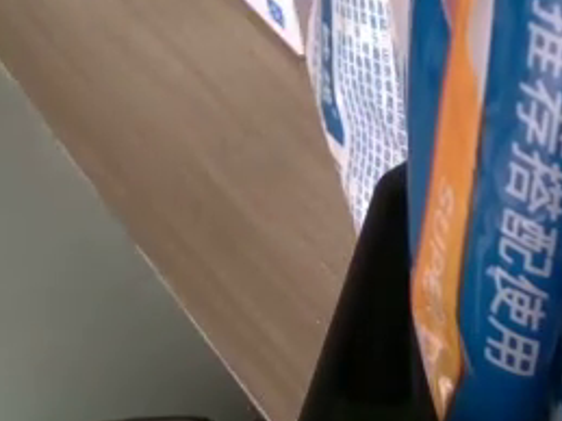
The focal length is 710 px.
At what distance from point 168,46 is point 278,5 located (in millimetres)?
79

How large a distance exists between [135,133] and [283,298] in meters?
0.138

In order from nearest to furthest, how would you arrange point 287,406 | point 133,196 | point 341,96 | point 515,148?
point 515,148
point 341,96
point 287,406
point 133,196

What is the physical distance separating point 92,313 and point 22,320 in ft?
0.396

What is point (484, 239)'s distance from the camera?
0.065 m

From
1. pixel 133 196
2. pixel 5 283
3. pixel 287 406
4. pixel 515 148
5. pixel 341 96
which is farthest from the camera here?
pixel 5 283

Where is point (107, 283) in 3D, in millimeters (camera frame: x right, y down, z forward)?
(-270, 116, 1187)

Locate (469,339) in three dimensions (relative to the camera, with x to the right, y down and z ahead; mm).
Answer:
(19, 13, 70)

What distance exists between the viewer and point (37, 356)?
45.33 inches

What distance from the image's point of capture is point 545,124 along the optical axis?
58 mm

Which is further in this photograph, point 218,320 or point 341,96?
point 218,320

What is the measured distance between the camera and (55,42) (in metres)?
0.467

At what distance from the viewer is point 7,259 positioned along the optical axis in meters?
1.280

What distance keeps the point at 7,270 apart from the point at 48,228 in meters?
0.093

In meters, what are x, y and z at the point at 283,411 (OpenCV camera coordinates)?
(0.002, 0.088, 0.313)

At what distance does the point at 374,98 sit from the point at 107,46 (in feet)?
1.167

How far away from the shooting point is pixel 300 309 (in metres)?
0.336

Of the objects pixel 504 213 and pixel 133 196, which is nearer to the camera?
pixel 504 213

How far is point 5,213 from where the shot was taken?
1.336m

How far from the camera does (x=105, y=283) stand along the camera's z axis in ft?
3.899

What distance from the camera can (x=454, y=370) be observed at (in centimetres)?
7.4

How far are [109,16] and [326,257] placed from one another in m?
0.228

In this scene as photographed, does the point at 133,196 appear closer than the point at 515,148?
No
